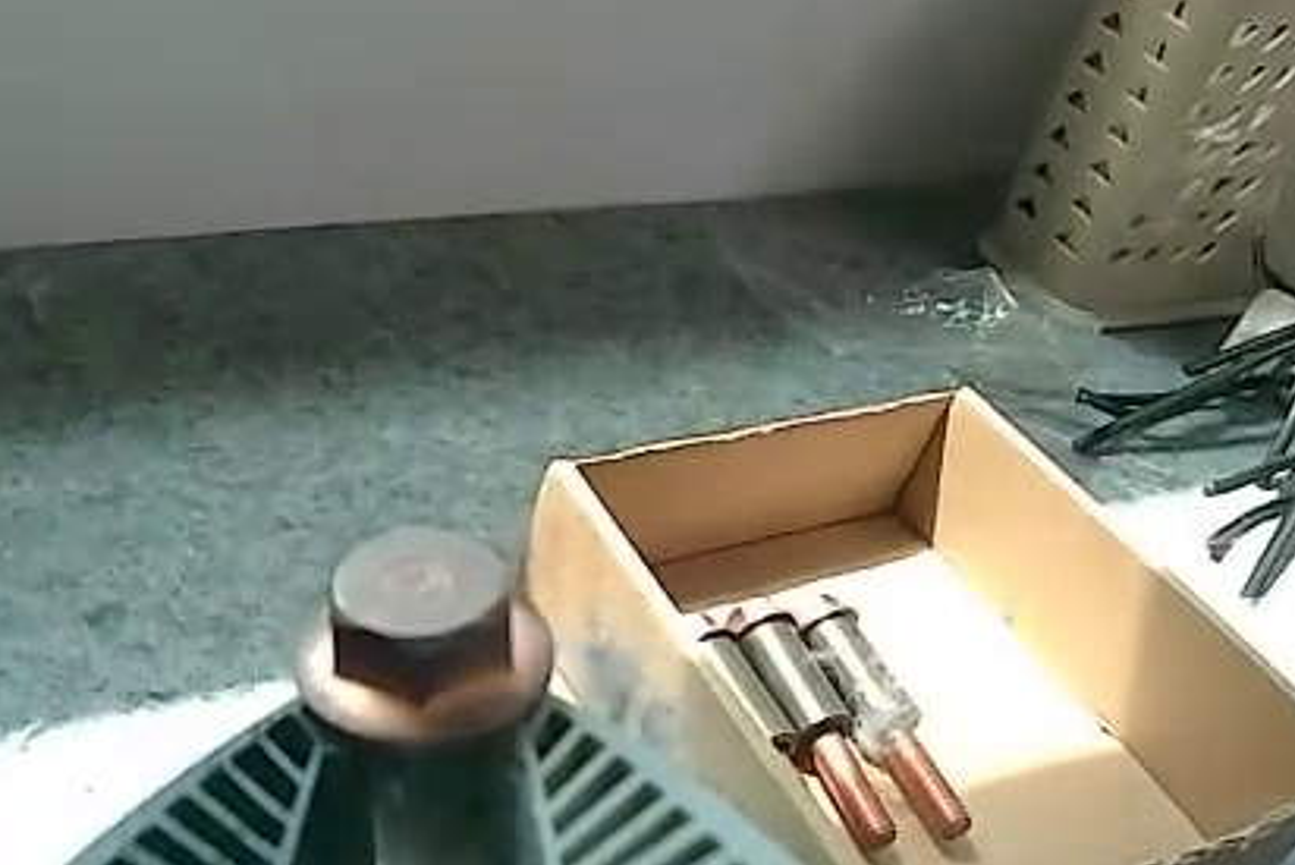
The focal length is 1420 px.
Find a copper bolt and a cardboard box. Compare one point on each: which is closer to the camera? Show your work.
Copper bolt: pixel (938, 803), depth: about 35.6 cm
Cardboard box: pixel (1139, 765), depth: about 39.2 cm
Depths: 35.6 < 39.2
Closer: copper bolt
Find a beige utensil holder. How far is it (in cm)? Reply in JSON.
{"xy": [1243, 80], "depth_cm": 50.4}
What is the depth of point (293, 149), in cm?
50.6
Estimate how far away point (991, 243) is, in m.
0.61
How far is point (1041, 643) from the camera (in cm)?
41.7
